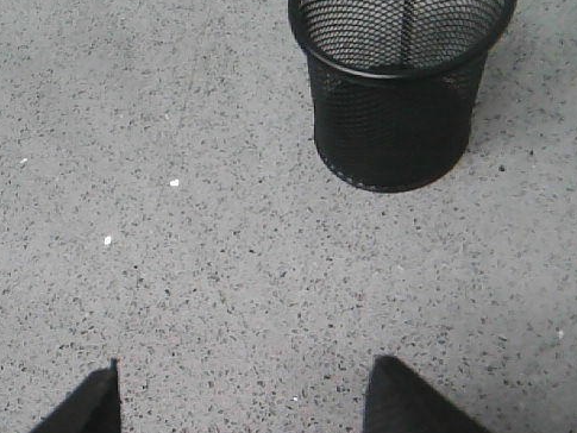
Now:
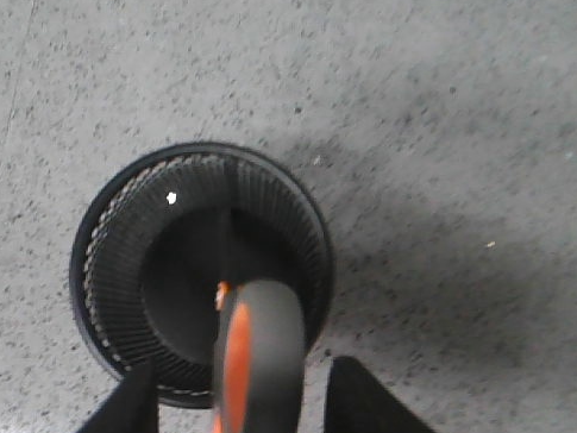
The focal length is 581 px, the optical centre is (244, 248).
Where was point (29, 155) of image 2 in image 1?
[221, 47]
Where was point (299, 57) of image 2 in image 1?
out of view
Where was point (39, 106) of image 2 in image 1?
[230, 14]
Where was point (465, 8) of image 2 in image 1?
out of view
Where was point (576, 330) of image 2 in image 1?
out of view
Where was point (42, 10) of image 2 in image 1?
out of view
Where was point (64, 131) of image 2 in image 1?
[250, 28]
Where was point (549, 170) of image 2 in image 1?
out of view
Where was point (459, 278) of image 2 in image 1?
out of view
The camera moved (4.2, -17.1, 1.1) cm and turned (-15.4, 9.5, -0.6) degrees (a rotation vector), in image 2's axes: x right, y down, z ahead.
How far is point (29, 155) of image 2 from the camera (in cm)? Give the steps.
Match in image 1: (221, 47)
Lens distortion: small
With the camera's turn undone = (221, 47) rotated by (15.4, -9.5, 0.6) degrees = (115, -160)
Disparity in y = -160 − 155 = -315 px
Pixels from centre = -160 − 248 = -408 px
Depth = (focal length × move down − pixels from centre × move ahead) / disparity = (581 × (-17.1) − (-408) × 1.1) / (-315) = (-9935.1 − (-448.8)) / (-315) = -9486.3 / (-315) = 30.1 cm
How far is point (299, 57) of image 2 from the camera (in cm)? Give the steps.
Match in image 1: out of view, so can't triangulate
Depth ≈ 30.7 cm
